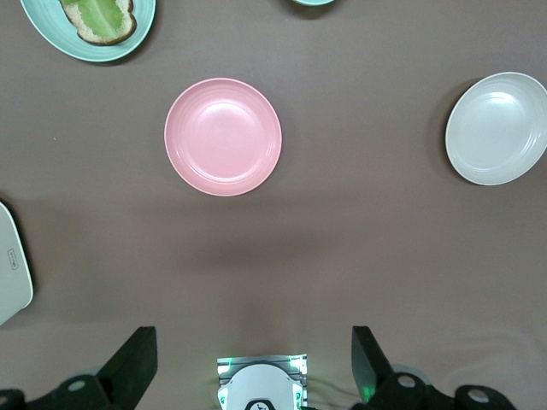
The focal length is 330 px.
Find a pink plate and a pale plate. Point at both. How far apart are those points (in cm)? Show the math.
Pink plate: at (223, 128), depth ≈ 57.8 cm
Pale plate: at (497, 128), depth ≈ 59.4 cm
Gap across the image ≈ 49.1 cm
Depth gap = 59.4 - 57.8 = 1.6 cm
Straight-line distance = √(gap across the image² + depth gap²) = √(49.1² + 1.6²) = 49.1 cm
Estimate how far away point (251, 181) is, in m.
0.591
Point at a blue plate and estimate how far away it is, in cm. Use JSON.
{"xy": [46, 14], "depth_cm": 50.6}
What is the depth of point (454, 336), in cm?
72.7
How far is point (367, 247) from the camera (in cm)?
65.6
